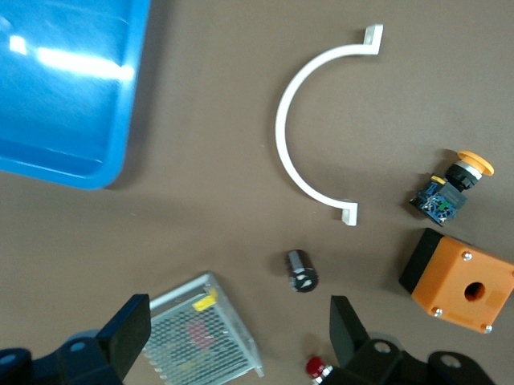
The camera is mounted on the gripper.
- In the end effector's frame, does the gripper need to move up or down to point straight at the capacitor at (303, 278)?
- The gripper should go down.
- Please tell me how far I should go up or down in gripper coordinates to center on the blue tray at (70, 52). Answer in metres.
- You'd move 0.190 m up.
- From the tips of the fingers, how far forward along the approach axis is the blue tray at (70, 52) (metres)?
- Around 0.155 m to go.
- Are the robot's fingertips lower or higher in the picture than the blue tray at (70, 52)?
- In the picture, the robot's fingertips appear lower than the blue tray at (70, 52).
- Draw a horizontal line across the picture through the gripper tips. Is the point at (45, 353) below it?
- Yes.
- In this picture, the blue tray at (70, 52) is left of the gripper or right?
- The blue tray at (70, 52)? left.
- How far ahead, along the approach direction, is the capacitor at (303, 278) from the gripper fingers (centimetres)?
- That'd be 14.7 cm.
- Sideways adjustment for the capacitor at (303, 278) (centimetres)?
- 5.5 cm to the right, more or less.
